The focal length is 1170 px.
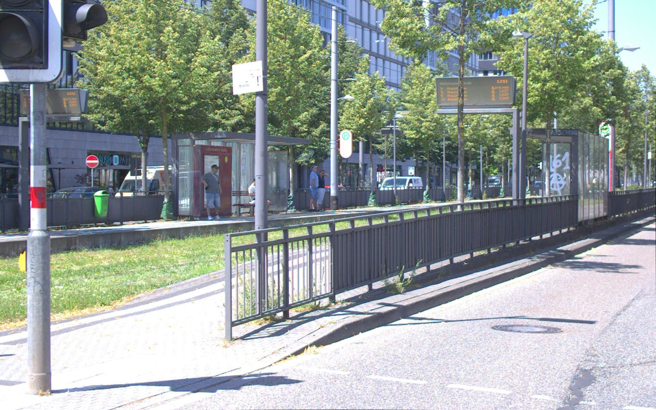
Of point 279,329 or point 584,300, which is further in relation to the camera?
point 584,300

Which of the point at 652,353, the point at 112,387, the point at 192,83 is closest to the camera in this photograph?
the point at 112,387

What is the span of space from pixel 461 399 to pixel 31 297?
8639 mm

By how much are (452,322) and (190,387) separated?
18.0 ft

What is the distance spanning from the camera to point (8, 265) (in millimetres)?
22431

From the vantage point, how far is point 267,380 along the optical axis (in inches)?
373

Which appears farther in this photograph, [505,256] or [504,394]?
[505,256]

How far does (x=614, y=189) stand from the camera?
3282 centimetres

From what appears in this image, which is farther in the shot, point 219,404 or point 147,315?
point 147,315

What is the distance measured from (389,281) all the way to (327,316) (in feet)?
7.27

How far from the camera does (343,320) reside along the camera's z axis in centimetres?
1253

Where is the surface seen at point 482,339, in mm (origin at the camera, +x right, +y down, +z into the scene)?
(1649, 1441, 12288)

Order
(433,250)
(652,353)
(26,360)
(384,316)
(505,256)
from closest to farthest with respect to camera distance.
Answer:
(26,360) < (652,353) < (384,316) < (433,250) < (505,256)

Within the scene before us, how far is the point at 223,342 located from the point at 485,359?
2541mm

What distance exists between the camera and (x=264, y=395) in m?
8.82

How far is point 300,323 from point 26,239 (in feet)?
50.5

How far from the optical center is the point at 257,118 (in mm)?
64988

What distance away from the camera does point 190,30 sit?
35.1 meters

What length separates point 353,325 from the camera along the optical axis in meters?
12.2

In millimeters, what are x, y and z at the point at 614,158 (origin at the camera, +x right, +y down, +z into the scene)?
(8077, -1171, 32799)

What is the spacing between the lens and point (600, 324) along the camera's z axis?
46.1 feet

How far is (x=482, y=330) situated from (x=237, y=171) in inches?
1024

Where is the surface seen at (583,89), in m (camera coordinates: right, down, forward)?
(6.80, -2.93, 30.94)
